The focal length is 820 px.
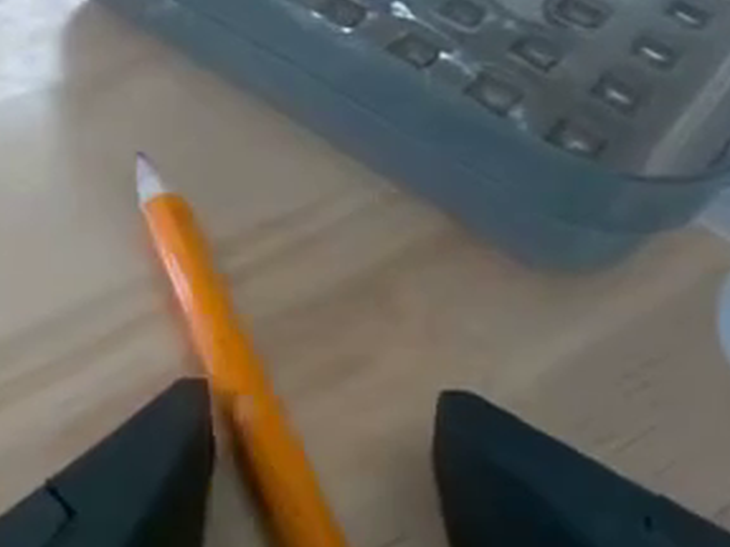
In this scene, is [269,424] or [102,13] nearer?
[269,424]

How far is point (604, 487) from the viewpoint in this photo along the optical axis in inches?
2.82

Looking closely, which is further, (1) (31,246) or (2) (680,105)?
(2) (680,105)

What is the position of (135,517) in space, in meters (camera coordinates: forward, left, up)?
(0.059, 0.017, -0.018)

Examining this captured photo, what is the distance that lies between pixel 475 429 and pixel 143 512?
34 mm

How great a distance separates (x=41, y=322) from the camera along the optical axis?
85 mm

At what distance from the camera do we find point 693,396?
0.304ft

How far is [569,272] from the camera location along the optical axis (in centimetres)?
9.9

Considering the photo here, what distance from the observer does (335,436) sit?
3.25 inches

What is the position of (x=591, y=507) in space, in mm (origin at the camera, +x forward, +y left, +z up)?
(68, -18, -19)

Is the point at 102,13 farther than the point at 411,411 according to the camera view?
Yes

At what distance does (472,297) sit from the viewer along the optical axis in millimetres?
96

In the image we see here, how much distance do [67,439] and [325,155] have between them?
48 millimetres

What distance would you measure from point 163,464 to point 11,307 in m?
0.031

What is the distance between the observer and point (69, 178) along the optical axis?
97 mm

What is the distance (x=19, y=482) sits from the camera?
75mm

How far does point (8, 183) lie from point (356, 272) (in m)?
0.043

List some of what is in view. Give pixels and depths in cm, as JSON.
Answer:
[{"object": "orange pencil", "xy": [267, 459], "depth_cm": 7.8}]
